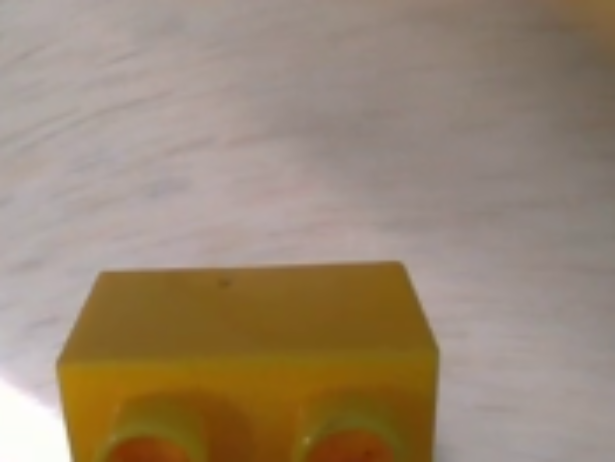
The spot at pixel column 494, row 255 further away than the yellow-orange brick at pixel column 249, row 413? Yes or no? yes
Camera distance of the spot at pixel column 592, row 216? Depth: 19.6 cm.
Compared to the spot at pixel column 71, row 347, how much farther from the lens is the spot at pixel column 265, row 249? The spot at pixel column 265, row 249 sits 12.5 cm further back.
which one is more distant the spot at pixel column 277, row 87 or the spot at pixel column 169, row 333 The spot at pixel column 277, row 87 is the farther one.
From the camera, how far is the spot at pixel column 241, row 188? The depth is 19.2 cm.
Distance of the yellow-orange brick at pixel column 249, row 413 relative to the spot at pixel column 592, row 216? Estimated: 15.0 cm.
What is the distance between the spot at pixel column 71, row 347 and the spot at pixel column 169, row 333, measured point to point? Roughly 0.9 cm.
